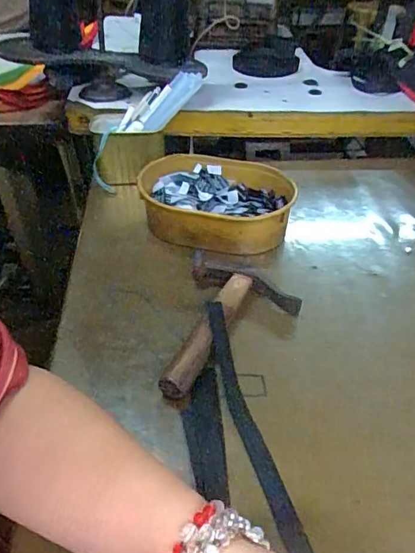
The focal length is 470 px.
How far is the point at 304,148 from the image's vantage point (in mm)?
756

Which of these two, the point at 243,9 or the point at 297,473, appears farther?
the point at 243,9

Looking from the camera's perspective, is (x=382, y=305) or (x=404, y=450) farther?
(x=382, y=305)

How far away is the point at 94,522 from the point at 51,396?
9.2 centimetres

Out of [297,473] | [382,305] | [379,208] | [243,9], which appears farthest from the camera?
[243,9]

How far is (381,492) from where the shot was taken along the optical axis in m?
0.351

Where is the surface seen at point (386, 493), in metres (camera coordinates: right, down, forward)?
(0.134, 0.162, 0.350)

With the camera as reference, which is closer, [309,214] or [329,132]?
[309,214]

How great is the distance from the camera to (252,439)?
0.385 m

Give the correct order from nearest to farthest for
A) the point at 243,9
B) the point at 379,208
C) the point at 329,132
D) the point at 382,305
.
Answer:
the point at 382,305, the point at 379,208, the point at 329,132, the point at 243,9

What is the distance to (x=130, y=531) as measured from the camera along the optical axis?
259 mm

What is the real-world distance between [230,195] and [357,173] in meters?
0.227

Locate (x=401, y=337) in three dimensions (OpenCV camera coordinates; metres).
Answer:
(0.189, 0.059, 0.452)

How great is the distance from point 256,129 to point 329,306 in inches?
14.20

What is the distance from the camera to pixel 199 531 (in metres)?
0.245

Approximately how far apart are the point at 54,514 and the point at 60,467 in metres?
0.028

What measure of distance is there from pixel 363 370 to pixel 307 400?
63mm

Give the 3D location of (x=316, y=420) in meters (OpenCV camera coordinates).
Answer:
(0.092, 0.122, 0.397)

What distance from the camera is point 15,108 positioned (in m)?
0.745

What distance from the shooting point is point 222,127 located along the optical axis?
0.734 metres

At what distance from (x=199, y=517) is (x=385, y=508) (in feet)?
0.546

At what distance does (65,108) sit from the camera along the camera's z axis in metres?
0.744

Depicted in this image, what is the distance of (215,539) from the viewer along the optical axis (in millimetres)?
241
